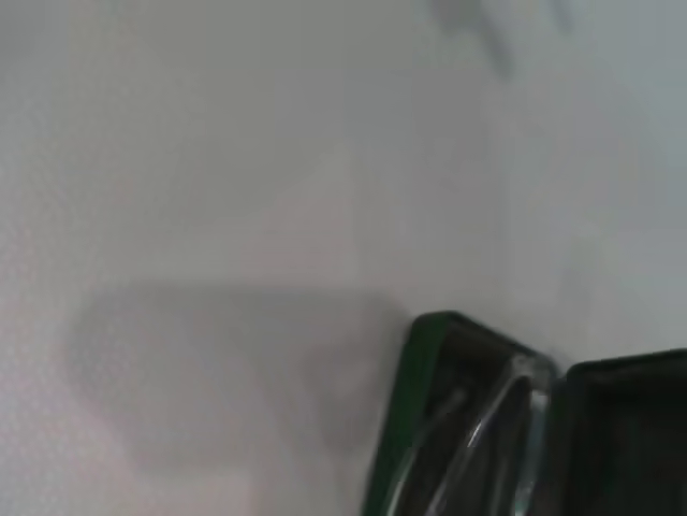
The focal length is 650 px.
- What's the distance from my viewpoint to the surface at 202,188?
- 20.1 centimetres
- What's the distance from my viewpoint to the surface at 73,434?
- 16.9 centimetres
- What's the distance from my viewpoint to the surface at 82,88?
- 18.3 centimetres
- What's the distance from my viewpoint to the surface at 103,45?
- 18.7 centimetres
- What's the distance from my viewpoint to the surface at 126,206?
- 18.6 centimetres
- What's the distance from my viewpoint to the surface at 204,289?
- 19.7 centimetres
